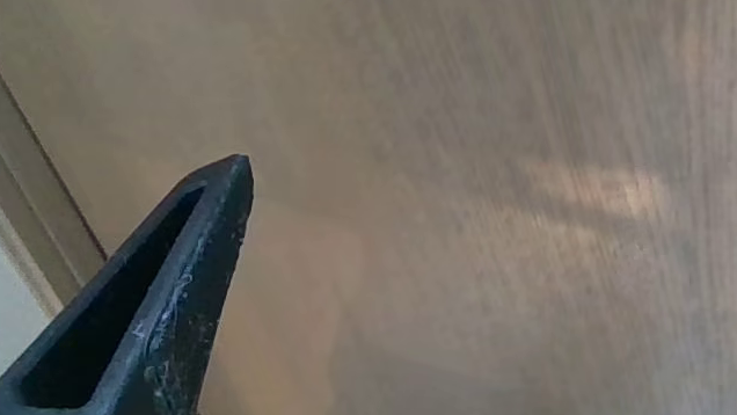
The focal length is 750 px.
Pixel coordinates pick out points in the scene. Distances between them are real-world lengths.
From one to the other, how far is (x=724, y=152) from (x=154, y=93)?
398 millimetres

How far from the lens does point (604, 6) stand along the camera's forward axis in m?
0.26

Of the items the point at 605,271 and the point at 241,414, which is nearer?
the point at 605,271

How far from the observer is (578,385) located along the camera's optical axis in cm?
38.2

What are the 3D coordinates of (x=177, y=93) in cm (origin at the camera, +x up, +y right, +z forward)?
(7.5, -12.4, 51.4)

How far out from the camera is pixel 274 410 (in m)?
0.72

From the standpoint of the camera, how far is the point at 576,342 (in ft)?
1.20

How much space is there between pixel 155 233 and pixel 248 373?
63.1cm

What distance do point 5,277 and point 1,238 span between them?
39 millimetres

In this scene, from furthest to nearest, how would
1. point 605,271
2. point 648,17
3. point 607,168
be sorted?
point 605,271, point 607,168, point 648,17

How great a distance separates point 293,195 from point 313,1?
147 mm

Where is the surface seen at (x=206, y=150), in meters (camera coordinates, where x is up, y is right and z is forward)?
(0.039, -0.109, 0.530)

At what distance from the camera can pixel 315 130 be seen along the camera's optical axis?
1.403ft

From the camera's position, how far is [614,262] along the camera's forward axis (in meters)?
0.32

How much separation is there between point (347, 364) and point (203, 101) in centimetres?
21.5

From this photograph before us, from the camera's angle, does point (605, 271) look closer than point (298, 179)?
Yes

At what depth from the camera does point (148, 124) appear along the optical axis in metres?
0.57

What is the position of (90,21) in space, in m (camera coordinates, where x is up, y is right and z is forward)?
(0.128, -0.189, 0.544)

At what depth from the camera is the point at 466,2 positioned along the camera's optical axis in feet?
0.99

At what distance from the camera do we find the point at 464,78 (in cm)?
32.5

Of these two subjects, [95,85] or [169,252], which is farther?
[95,85]

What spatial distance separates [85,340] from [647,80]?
0.730ft

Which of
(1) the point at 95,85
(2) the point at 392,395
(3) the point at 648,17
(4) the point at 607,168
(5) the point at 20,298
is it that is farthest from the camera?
(5) the point at 20,298
